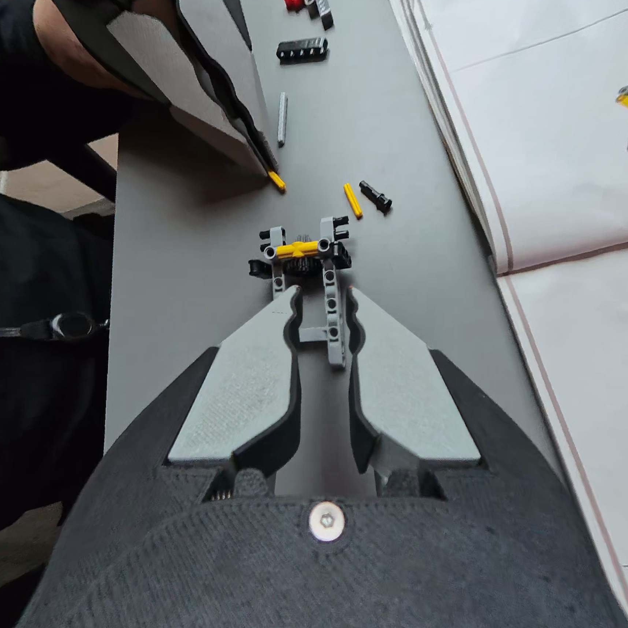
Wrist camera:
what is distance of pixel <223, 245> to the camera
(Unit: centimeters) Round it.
Somewhere near 21cm.
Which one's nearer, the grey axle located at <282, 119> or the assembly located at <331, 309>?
That would be the assembly.
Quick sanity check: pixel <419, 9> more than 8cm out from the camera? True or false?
true
